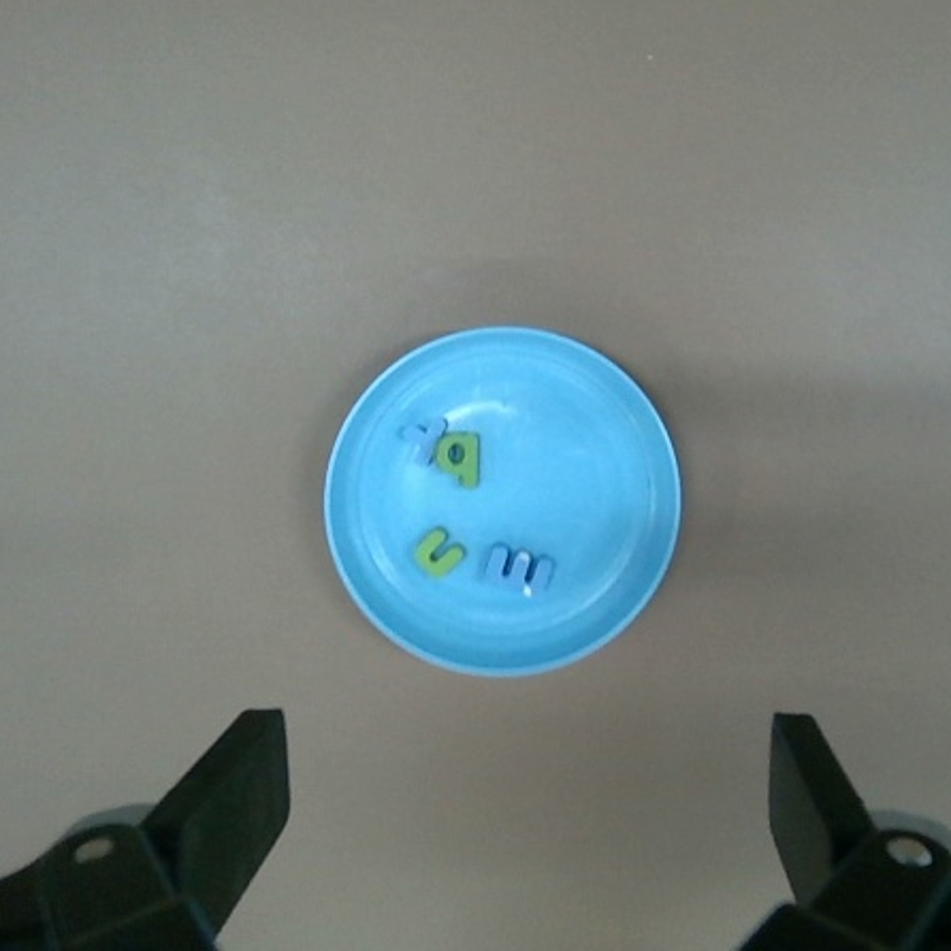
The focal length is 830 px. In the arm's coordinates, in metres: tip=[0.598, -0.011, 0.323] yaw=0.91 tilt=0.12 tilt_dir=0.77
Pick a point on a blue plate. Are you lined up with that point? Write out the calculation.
Blue plate: pixel (504, 493)
Where the gripper would land: (499, 497)
Offset right in the image ≈ 0.002 m
Offset up in the image ≈ 0.002 m
Image right, in the arm's axes = (cos(yaw), sin(yaw)) = (cos(0.91), sin(0.91)) = (0.614, 0.790)
Image up, in the arm's axes = (-sin(yaw), cos(yaw)) = (-0.790, 0.614)
Move = offset right × image right + offset up × image up = 0.002 × (0.614, 0.790) + 0.002 × (-0.790, 0.614) = (0.000, 0.003) m
New position = tip + move = (0.598, -0.011) + (0.000, 0.003) = (0.598, -0.008) m
Distance to move = √(0.000² + 0.003²) = 0.003 m
Lined up (within 0.02 m)? 0.003 < 0.02, so yes
